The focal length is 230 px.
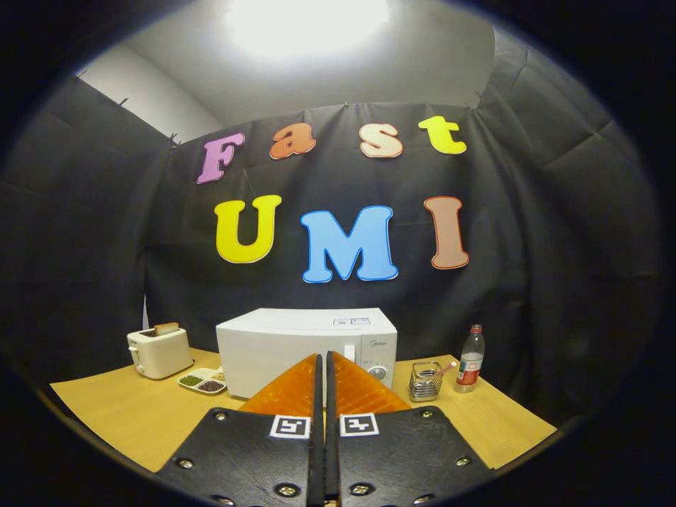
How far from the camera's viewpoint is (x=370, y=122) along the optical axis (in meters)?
0.91

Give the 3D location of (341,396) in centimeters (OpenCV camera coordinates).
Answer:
(0.3, 7.8, 9.0)

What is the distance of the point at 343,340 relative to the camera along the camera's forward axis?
423mm

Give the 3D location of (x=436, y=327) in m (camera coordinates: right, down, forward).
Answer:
(0.352, 0.291, 0.721)

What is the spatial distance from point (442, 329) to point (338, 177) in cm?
75.9

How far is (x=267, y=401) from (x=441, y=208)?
2.833ft

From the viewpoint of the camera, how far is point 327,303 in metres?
0.79

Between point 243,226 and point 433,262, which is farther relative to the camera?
point 243,226

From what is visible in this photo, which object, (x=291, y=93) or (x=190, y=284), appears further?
(x=291, y=93)

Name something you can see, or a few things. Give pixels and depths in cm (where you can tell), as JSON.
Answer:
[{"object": "plastic bottle", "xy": [470, 358], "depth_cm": 42.8}, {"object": "dial", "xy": [380, 374]}, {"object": "wire holder", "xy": [425, 381]}, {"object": "cream toaster", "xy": [158, 352], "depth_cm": 47.0}, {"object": "white microwave", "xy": [289, 345], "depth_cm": 42.7}, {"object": "wooden table", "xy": [110, 412]}]

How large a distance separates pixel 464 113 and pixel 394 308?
1178 mm

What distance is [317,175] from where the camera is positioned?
2.897 feet

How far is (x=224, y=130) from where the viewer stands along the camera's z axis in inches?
40.41

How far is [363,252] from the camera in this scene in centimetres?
80.0

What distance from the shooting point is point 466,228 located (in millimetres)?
760

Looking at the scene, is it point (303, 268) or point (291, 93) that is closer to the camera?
point (303, 268)

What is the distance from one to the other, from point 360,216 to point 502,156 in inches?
29.80

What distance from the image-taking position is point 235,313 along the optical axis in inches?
32.30
